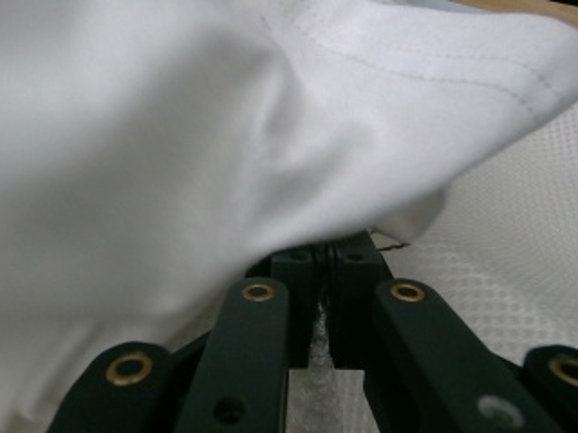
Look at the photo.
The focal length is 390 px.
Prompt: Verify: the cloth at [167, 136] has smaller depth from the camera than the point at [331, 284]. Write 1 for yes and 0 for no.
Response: 0

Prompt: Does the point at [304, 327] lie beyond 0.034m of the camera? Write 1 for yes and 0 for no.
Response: 1

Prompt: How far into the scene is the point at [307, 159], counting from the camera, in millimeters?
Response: 100mm

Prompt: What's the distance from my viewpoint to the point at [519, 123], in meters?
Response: 0.087m

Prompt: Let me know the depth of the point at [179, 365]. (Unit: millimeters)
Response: 63mm

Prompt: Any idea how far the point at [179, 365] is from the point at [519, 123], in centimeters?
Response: 8.4cm

